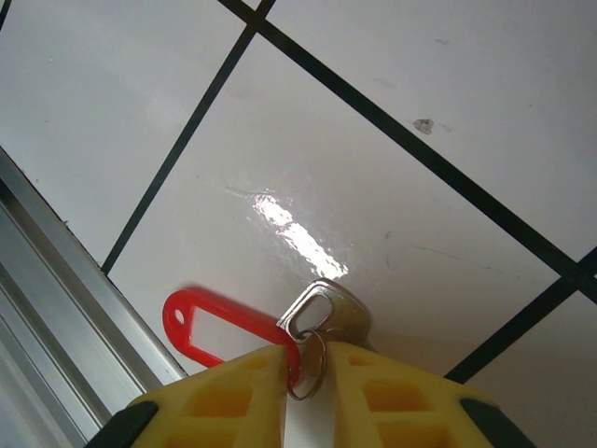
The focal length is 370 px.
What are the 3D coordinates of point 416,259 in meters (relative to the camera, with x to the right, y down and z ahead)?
(0.028, 0.007, 0.089)

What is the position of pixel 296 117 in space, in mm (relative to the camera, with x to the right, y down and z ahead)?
(-1, -29, 98)

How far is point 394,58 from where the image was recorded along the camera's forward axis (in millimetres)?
87

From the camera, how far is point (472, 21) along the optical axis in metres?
0.080

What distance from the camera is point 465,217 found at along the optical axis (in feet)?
0.274

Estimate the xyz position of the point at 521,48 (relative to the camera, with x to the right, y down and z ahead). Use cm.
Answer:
(4.7, -3.8, 7.7)

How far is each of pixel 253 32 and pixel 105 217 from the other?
0.080 m

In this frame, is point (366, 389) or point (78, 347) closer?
point (366, 389)

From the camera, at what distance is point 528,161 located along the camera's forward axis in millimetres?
78

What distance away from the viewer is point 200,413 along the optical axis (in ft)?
0.234

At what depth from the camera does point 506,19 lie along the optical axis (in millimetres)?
77

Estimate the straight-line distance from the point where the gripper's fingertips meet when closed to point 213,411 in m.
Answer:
0.027

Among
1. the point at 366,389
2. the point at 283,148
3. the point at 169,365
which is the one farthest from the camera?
the point at 169,365

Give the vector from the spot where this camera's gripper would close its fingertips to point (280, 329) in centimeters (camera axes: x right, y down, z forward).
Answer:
(-0.7, -0.6, 1.1)

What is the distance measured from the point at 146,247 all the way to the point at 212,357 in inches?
1.65

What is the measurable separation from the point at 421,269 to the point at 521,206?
2.6cm

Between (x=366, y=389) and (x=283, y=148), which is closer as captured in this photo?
(x=366, y=389)

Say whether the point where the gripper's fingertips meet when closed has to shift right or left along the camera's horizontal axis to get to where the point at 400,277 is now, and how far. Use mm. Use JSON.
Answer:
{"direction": "right", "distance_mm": 23}

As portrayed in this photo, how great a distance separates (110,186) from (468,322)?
118mm

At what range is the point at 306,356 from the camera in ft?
0.334

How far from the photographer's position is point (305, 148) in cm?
9.8

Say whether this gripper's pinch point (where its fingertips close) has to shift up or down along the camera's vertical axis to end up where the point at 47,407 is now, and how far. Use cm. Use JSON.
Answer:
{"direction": "down", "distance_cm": 3.9}

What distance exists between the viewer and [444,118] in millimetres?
84

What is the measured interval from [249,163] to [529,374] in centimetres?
8.6

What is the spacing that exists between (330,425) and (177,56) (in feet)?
0.382

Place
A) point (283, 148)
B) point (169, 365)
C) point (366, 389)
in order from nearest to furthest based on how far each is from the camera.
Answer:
1. point (366, 389)
2. point (283, 148)
3. point (169, 365)
